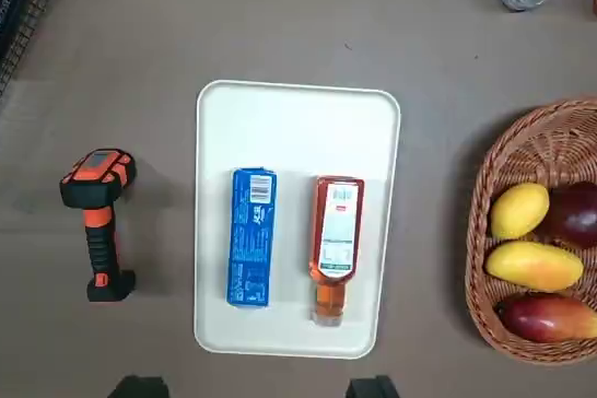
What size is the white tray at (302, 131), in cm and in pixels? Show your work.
Physical size ≈ 37.8 cm
Opposite edges: (286, 354), (300, 85)
Apparent size = √((300 - 286)² + (354 - 85)²) = 269 px
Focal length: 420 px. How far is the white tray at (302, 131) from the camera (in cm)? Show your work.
Depth = focal length · physical size / apparent size = 420 · 37.8 / 269 = 59.0 cm
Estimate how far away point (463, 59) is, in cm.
54.0
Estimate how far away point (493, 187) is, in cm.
56.1
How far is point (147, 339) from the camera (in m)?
0.627
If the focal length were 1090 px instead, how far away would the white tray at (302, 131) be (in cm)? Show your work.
Depth = focal length · physical size / apparent size = 1090 · 37.8 / 269 = 153.2 cm
